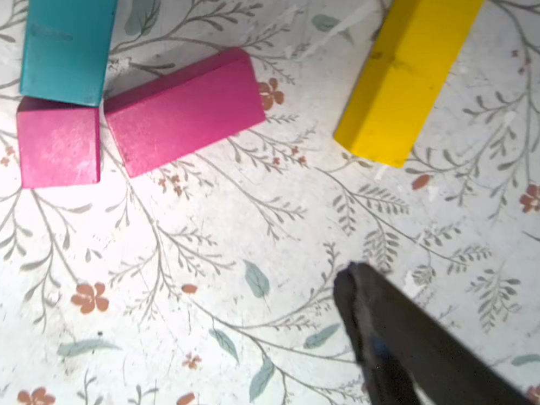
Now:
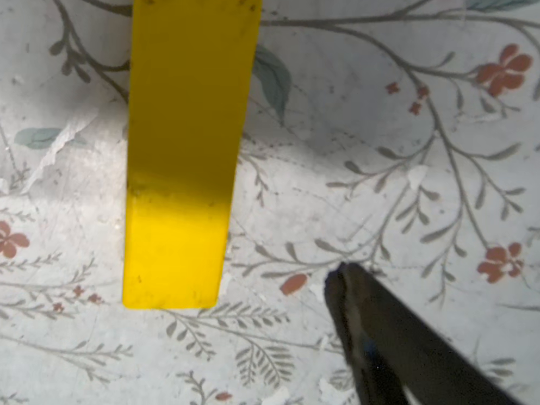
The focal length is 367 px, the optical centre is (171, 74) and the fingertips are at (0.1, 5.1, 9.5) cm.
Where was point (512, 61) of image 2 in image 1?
out of view
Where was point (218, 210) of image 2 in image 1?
[432, 94]
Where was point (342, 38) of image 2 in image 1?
[501, 13]
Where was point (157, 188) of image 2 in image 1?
[409, 67]
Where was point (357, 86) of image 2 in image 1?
[498, 46]
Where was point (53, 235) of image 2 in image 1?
[300, 100]
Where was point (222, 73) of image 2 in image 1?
[468, 3]
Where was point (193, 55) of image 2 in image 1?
out of view
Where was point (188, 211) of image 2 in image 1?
[417, 89]
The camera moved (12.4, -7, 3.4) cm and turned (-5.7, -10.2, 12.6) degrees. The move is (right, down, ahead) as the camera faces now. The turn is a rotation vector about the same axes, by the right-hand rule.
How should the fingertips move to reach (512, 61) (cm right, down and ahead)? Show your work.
Same point in image 1: out of view, so can't triangulate
Depth by eye ~ 11.1 cm
Right of the camera = (x - centre x) * depth / focal length = (512 - 171) * 11.1 / 367 = 10.3 cm
Down from the camera = (y - centre y) * depth / focal length = (61 - 74) * 11.1 / 367 = -0.4 cm
Offset = (right, down, depth) - fingertips = (10.3, -0.4, 11.1) - (0.1, 5.1, 9.5) = (10.2, -5.5, 1.6) cm
If I closed now, would that point be between the fingertips? no
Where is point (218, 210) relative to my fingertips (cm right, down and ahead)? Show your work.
Same point in image 1: (432, 94)
Lens distortion: small
Without the rotation = (432, 94) rotated by (5.7, 10.2, -12.6) degrees = (542, -18)
Disparity in x = 542 - 218 = 324 px
Pixels from centre = 542 - 171 = 371 px
Depth = (focal length * move right - pixels from centre * move ahead) / disparity = (367 * 12.4 - 371 * 3.4) / 324 = (4550.8 - 1261.4) / 324 = 3289.4 / 324 = 10.2 cm
Right of the camera ~ 1.3 cm
Down from the camera ~ 3.5 cm
Offset = (right, down, depth) - fingertips = (1.3, 3.5, 10.2) - (0.1, 5.1, 9.5) = (1.2, -1.6, 0.7) cm
If I closed now, would that point be between the fingertips? maybe
